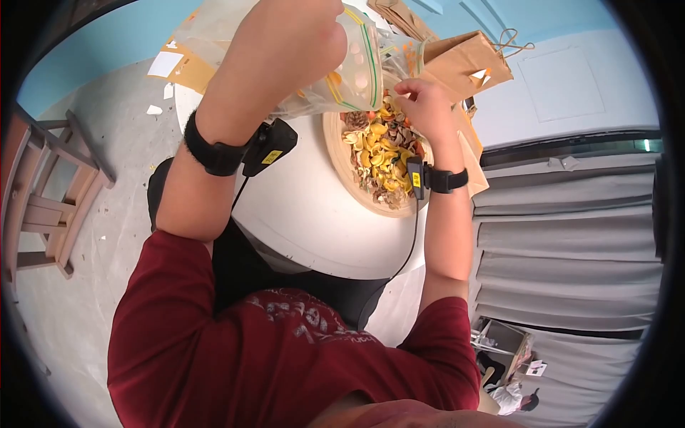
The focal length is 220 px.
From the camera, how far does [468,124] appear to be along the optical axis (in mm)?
571

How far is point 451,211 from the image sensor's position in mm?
299

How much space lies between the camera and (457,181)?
0.28 m

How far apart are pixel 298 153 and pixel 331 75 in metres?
0.18

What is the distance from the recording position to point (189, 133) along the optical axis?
5.62 inches

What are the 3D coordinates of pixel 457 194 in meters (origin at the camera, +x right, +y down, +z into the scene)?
(0.185, -0.020, 0.293)

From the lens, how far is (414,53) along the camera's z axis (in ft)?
1.18

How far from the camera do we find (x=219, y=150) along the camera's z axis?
0.15 meters

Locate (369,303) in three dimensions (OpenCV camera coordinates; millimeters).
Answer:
(104, 283, 601)

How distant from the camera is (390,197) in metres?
0.38

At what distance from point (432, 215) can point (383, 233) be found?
107mm

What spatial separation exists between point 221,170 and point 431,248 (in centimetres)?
32.8

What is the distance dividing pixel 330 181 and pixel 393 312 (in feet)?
3.85

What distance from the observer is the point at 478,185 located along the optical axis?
51.3 centimetres

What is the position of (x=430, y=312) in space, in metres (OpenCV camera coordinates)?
(0.149, 0.162, 0.289)

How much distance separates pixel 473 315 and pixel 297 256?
2.77 meters

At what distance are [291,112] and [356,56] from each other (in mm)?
109

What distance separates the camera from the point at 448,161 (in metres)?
0.28
